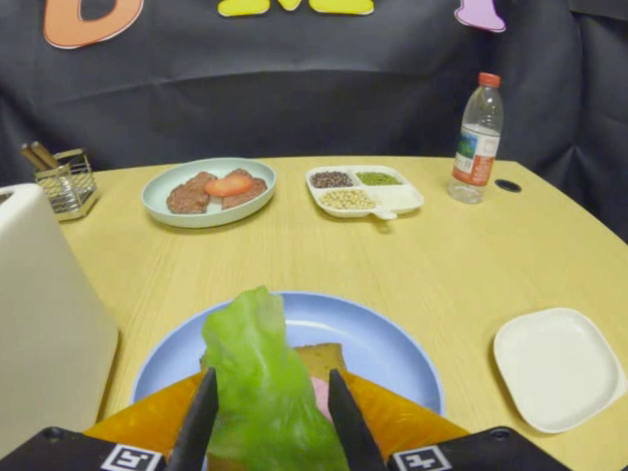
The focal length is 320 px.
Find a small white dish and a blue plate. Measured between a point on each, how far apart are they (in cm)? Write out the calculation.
Small white dish: pixel (220, 165), depth ≈ 55.5 cm
Blue plate: pixel (385, 359), depth ≈ 21.6 cm
Difference in the image plane ≈ 31.1 cm
Depth difference = 55.5 − 21.6 = 33.9 cm
Straight-line distance = √(difference in the image plane² + depth difference²) = √(31.1² + 33.9²) = 46.0 cm
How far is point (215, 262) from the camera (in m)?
0.353
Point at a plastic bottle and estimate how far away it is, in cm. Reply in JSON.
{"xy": [483, 112], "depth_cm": 37.9}
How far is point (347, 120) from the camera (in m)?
0.726
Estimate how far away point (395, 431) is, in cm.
8.3
